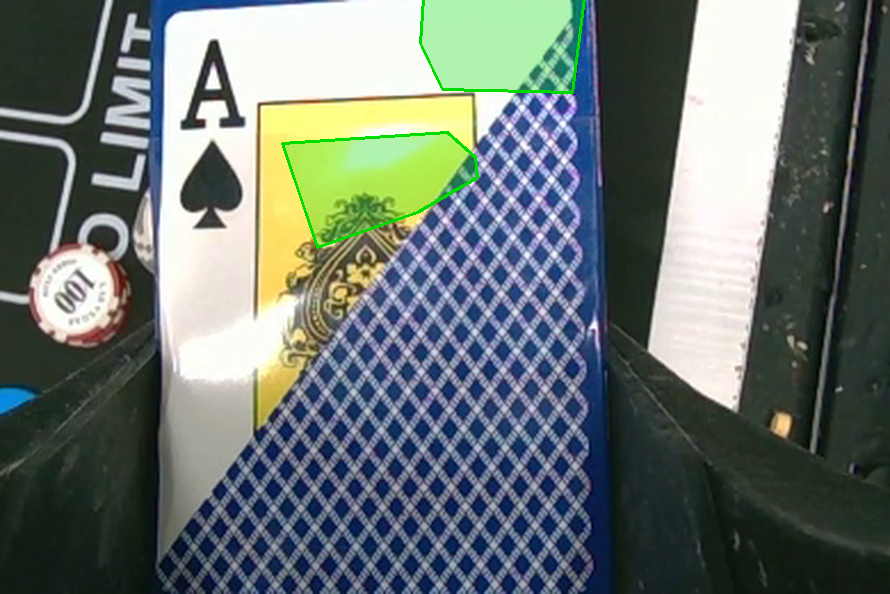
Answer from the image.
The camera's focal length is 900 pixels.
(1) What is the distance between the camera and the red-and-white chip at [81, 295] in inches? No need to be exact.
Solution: 14 inches
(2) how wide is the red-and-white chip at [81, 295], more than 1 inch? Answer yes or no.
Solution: Yes
